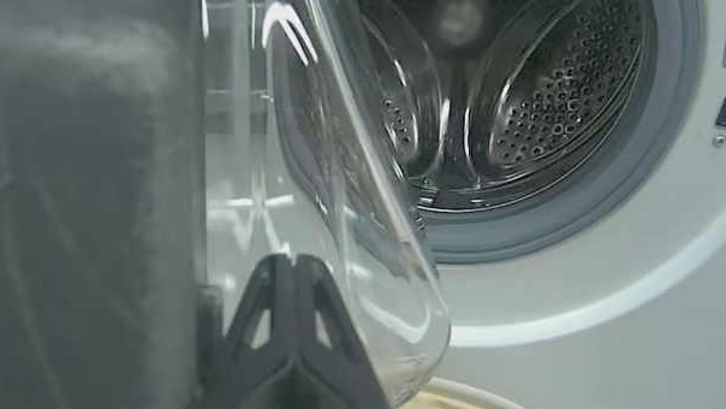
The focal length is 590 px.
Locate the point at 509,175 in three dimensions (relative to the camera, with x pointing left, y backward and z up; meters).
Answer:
(-0.121, -0.519, 0.025)

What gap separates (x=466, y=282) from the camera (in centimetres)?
57.0

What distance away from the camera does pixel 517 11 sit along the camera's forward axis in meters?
0.468

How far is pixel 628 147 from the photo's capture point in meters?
0.485

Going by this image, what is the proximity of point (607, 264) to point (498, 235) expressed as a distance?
0.311ft

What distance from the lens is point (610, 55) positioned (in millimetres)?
462

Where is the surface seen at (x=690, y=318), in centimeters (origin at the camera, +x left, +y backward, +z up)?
(-27.2, -52.2, -9.6)

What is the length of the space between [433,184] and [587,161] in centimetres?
12.8

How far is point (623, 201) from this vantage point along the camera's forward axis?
509 millimetres

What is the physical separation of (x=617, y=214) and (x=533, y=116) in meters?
0.109

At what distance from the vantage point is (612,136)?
48.7 centimetres

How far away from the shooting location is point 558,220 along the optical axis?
20.59 inches

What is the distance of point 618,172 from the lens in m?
0.496

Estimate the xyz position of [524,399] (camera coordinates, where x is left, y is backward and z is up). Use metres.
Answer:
(-0.154, -0.594, -0.190)

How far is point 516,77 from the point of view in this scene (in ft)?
1.615
